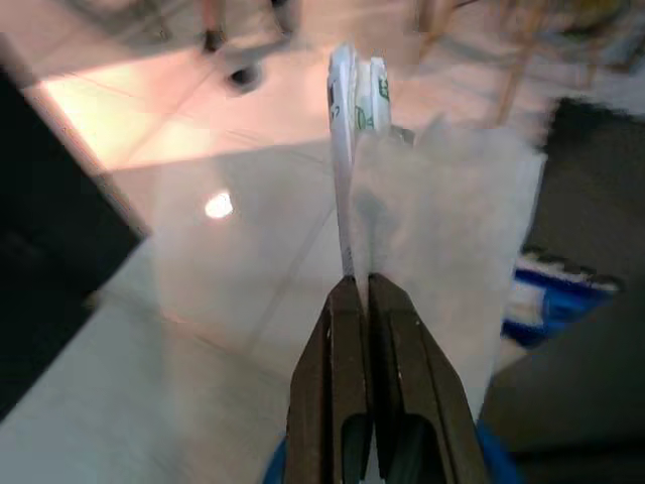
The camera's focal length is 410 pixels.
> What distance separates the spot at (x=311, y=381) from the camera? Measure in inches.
The camera is 2.8in from the spot at (x=311, y=381).
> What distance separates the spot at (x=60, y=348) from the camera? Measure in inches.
The camera is 31.3in from the spot at (x=60, y=348).
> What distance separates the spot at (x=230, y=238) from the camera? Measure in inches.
The camera is 35.3in from the spot at (x=230, y=238).
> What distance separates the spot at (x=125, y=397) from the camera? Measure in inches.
The camera is 29.8in from the spot at (x=125, y=397).
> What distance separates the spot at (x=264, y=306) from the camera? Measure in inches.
The camera is 32.2in from the spot at (x=264, y=306).
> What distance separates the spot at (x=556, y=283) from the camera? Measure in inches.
The camera is 31.7in from the spot at (x=556, y=283).
